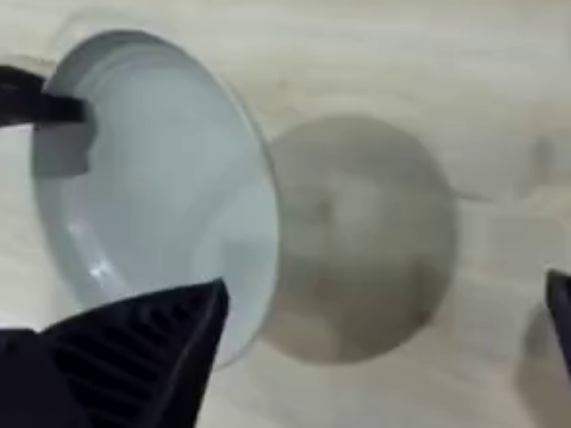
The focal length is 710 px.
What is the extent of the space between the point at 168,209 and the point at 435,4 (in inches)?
9.09

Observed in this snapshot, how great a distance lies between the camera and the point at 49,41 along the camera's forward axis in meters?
0.698

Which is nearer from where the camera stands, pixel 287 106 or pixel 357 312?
pixel 357 312

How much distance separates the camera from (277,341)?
505 millimetres

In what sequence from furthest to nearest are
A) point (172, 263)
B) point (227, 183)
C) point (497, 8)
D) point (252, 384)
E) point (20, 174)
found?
point (20, 174), point (252, 384), point (497, 8), point (172, 263), point (227, 183)

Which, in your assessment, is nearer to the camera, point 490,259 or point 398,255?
point 490,259

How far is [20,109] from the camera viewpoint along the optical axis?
1.391ft

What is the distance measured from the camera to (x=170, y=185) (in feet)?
1.372

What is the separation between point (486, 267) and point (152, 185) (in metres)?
0.207

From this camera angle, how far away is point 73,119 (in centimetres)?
43.5

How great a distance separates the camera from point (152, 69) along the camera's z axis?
1.295ft

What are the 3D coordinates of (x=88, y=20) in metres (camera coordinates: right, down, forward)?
(-0.175, -0.175, 0.675)

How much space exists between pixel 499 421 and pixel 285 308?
6.66 inches

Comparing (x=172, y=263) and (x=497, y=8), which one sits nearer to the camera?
(x=172, y=263)

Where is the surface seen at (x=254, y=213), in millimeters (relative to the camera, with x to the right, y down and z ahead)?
(-15, 0, 369)

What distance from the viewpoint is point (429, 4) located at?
1.604ft

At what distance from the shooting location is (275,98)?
1.789 feet

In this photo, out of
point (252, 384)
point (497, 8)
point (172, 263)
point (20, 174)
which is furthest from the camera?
point (20, 174)

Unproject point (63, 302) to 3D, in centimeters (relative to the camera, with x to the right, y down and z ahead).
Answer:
(-18.4, 7.5, 62.8)

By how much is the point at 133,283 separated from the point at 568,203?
268 mm

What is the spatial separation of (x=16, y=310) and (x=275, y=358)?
274mm

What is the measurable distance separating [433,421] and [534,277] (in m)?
0.110

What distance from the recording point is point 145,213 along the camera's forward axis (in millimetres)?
436
